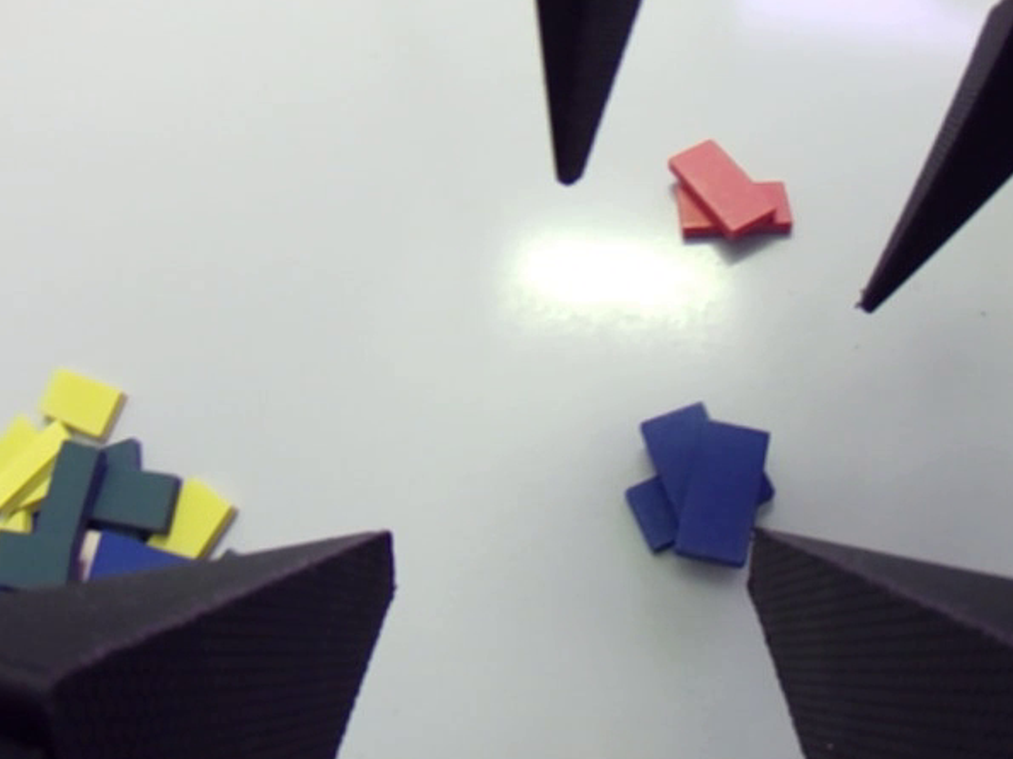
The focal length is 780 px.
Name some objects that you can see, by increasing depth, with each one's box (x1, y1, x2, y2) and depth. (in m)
1. blue block: [676, 422, 770, 567], 0.220 m
2. blue block: [87, 533, 187, 580], 0.224 m
3. blue block: [625, 477, 678, 553], 0.228 m
4. blue block: [640, 403, 775, 511], 0.233 m
5. yellow block: [148, 478, 235, 558], 0.239 m
6. yellow block: [41, 369, 124, 441], 0.264 m
7. red block: [669, 140, 773, 238], 0.283 m

